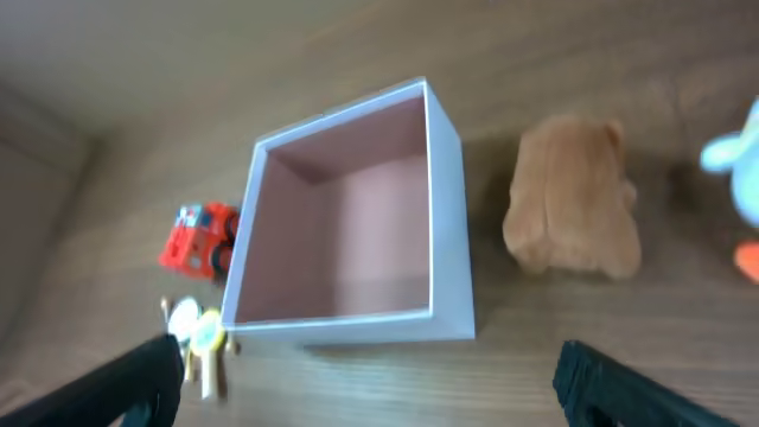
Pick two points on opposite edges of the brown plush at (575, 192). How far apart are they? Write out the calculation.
True size ≈ 10.1 cm
Opposite edges: (570, 270), (581, 117)
Apparent size = √((581 - 570)² + (270 - 117)²) = 153 px
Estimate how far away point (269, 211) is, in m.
0.382
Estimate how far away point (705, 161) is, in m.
0.253
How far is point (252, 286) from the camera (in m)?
0.344
